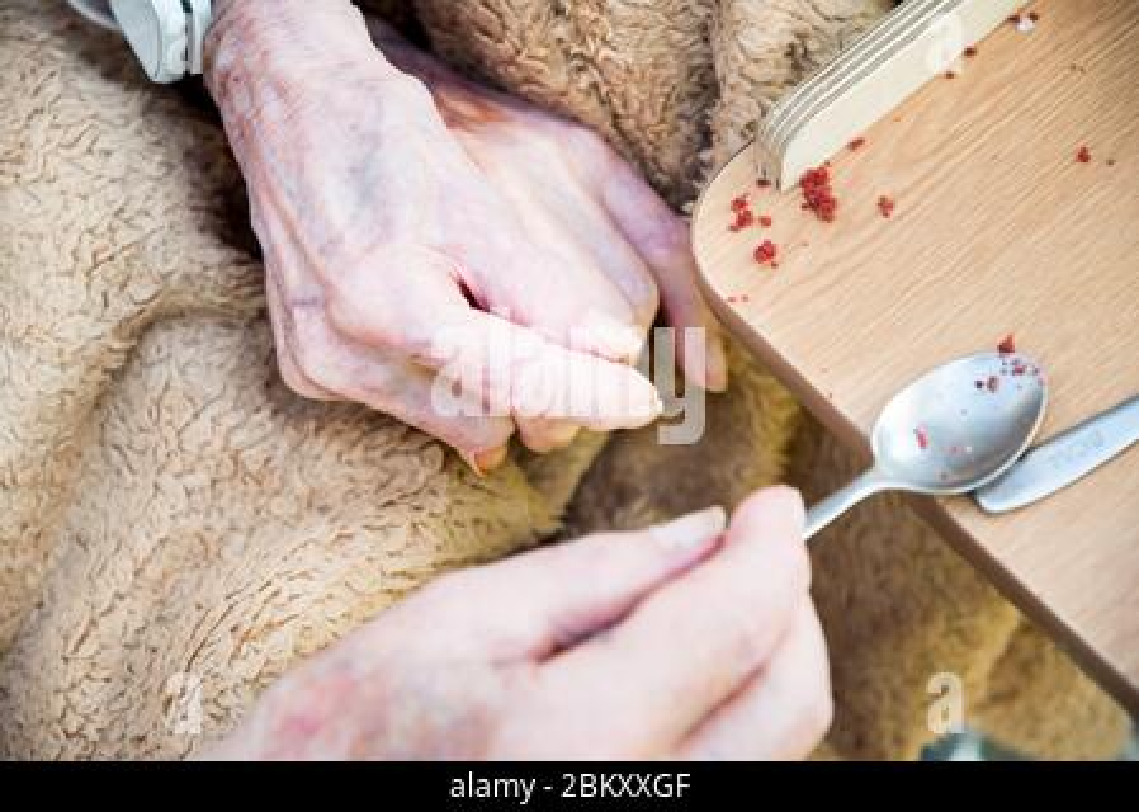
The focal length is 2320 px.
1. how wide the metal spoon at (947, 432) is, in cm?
~2.9 centimetres
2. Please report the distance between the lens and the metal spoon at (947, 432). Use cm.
~55.5 centimetres
